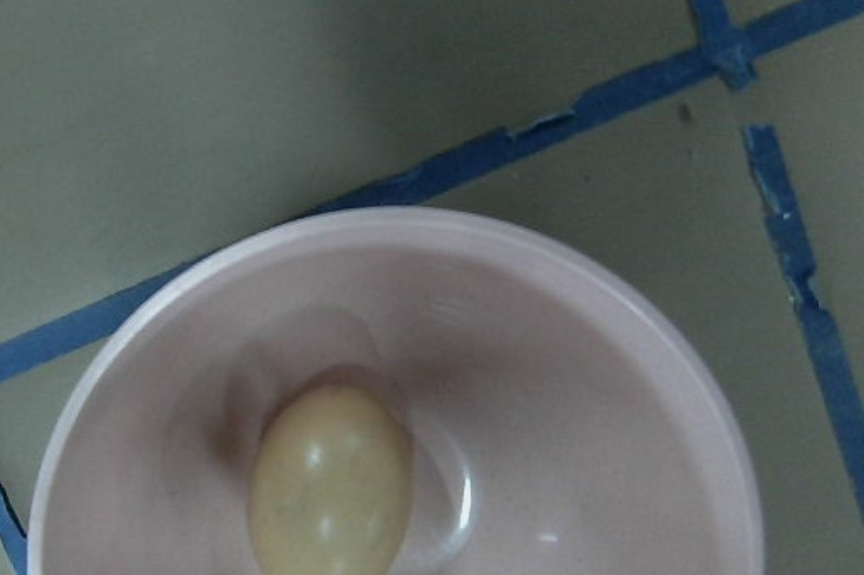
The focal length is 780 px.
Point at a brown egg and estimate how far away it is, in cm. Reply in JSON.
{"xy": [328, 498], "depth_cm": 19.2}
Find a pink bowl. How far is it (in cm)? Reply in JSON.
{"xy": [595, 414], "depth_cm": 19.9}
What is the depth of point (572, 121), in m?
0.213
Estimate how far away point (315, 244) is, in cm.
17.0
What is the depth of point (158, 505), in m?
0.193
